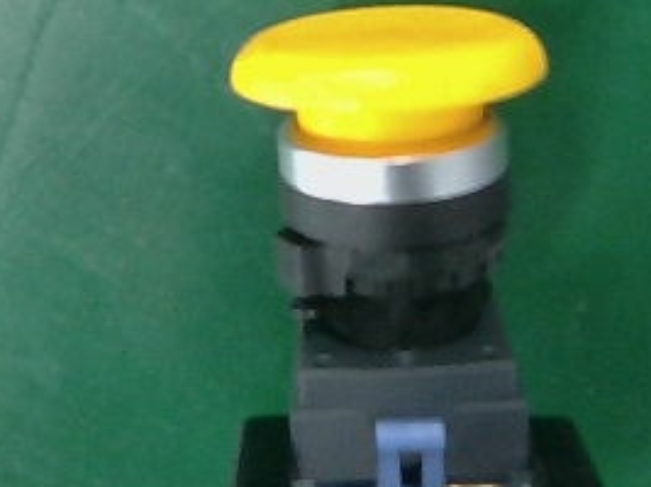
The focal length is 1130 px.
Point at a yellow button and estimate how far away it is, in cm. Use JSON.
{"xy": [384, 79], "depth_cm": 13.8}
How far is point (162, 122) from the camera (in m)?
0.168
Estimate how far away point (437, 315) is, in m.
0.142
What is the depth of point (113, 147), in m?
0.169
